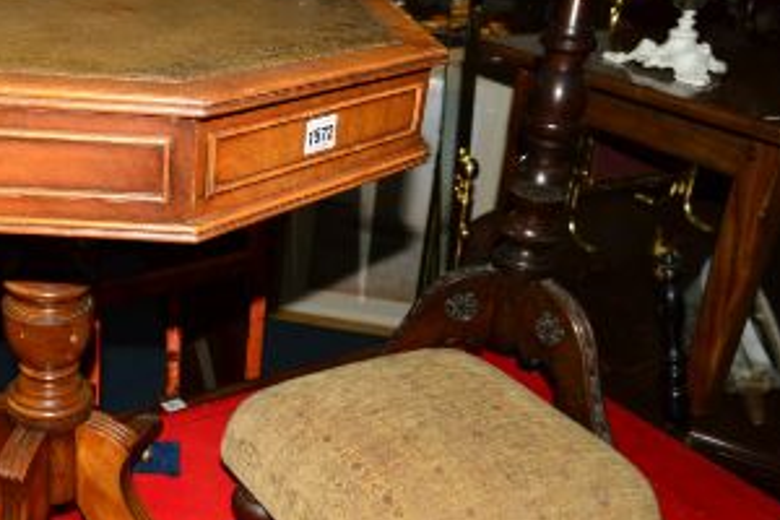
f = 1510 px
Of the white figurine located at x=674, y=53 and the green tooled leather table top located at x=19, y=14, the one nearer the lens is the green tooled leather table top.
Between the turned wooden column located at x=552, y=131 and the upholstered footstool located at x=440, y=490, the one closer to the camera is the upholstered footstool.
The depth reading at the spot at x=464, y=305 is 170 centimetres.
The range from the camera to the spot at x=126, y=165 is 110 centimetres.
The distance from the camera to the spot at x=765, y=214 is 168 centimetres.
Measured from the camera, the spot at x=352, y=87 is 117 centimetres away.
